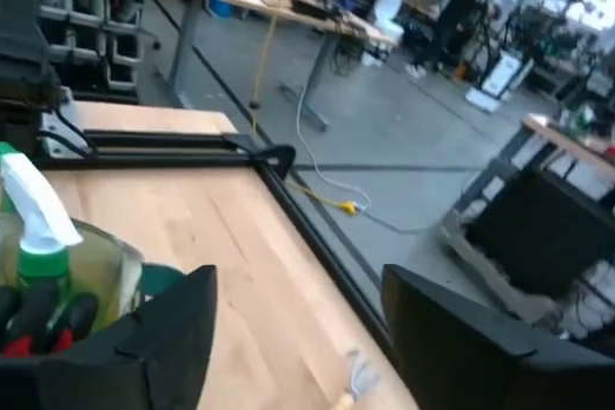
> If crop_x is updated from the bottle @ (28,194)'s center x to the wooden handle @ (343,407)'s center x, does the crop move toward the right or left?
Right
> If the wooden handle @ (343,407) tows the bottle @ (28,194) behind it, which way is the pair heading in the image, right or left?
Right
